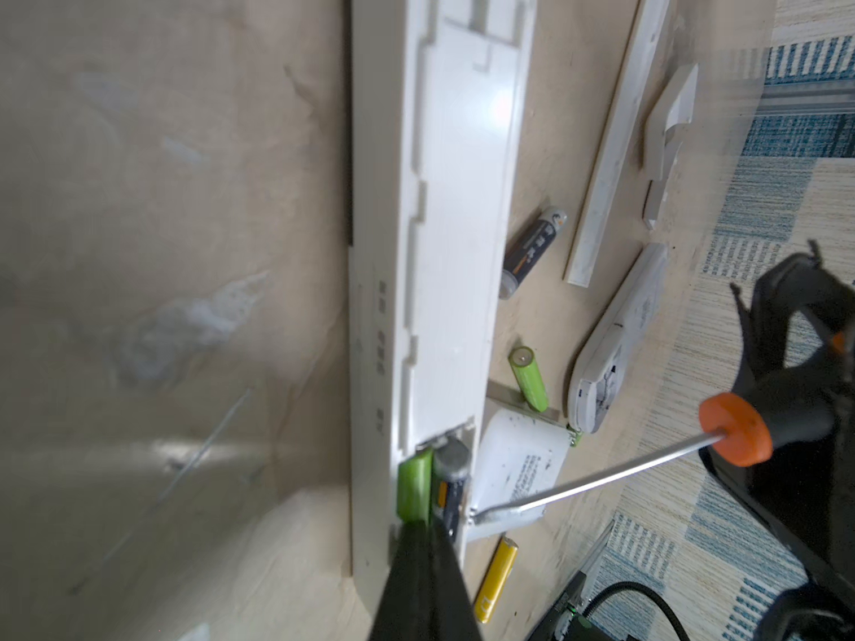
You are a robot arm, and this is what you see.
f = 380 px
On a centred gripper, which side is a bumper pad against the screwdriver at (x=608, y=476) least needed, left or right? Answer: left
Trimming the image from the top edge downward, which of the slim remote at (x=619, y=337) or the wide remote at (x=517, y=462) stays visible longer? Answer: the wide remote
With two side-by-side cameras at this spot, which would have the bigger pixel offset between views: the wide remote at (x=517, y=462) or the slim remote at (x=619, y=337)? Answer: the wide remote
